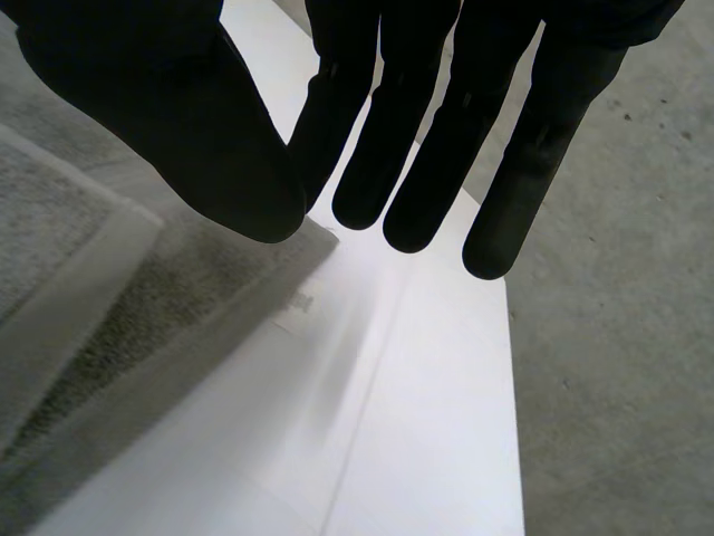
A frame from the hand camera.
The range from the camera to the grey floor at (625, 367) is 72.1 cm.
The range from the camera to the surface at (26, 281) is 14.7 cm.
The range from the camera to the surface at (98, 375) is 14.7 cm.
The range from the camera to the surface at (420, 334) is 30.5 cm.
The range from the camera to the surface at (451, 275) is 40.1 cm.
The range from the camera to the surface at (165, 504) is 14.2 cm.
